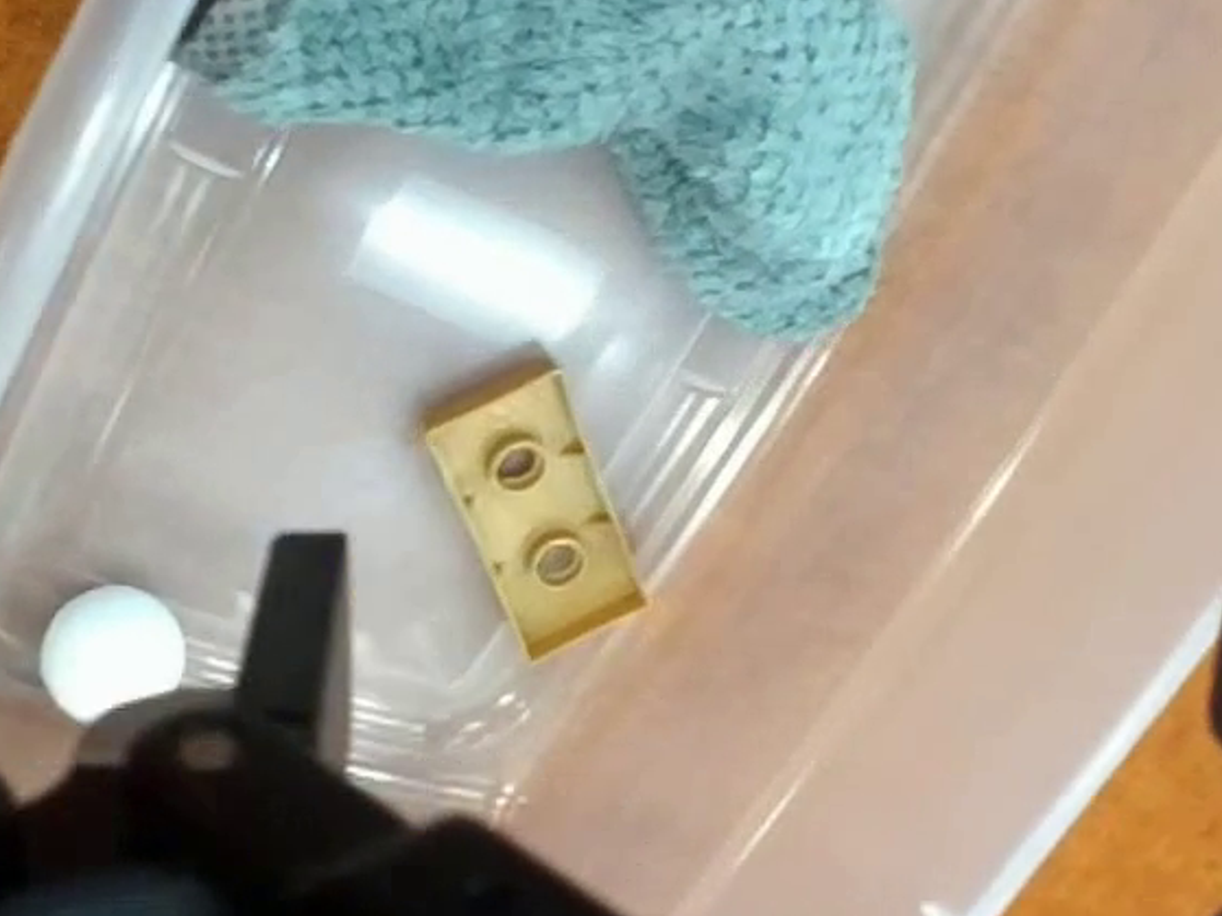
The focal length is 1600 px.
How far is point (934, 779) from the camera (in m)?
0.393
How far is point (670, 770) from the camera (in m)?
0.452
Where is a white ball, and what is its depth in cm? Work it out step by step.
Pixel: (114, 652)
Opposite edges: (39, 676), (177, 621)
Apparent span = sqrt((177 - 39)**2 + (676 - 621)**2) = 149 px
Actual span ~ 3.8 cm
Distance from the camera = focal length * actual span / apparent span = 1600 * 3.8 / 149 = 40.8 cm
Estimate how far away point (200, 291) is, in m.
0.399
